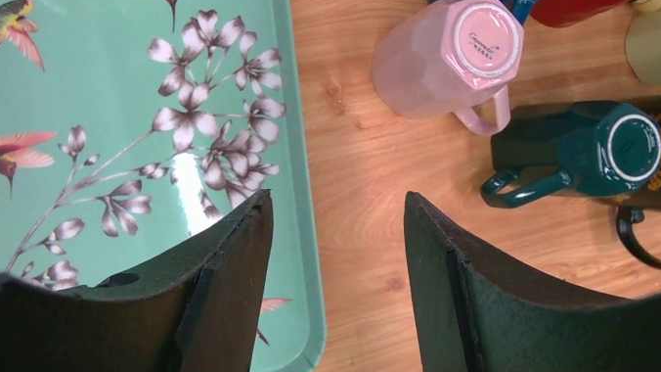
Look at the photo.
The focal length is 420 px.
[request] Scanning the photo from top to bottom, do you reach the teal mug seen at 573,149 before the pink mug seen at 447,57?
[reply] no
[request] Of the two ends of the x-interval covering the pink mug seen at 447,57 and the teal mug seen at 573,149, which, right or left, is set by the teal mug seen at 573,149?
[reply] right
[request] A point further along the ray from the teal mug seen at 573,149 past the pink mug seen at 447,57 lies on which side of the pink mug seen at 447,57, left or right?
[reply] left
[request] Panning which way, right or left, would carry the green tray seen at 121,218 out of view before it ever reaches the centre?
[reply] right
